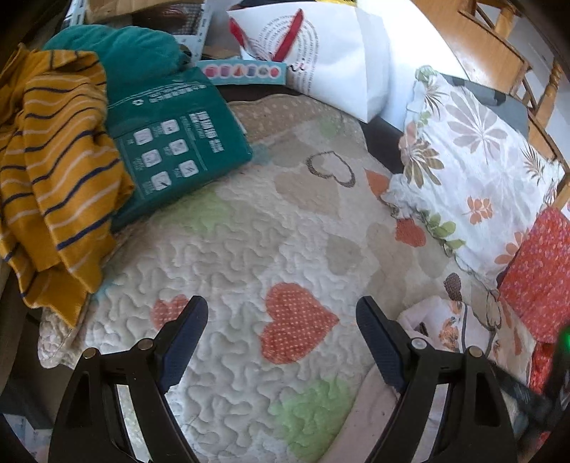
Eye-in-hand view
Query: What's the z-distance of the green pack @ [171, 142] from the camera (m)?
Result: 0.238 meters
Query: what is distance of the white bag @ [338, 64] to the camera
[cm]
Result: 38.2 centimeters
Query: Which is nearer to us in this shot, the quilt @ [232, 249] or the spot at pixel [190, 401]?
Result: the spot at pixel [190, 401]
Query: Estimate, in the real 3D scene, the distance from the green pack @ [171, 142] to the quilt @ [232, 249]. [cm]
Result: 16.2 centimeters
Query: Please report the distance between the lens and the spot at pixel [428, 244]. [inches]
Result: 15.2 inches
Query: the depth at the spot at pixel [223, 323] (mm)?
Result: 198 millimeters
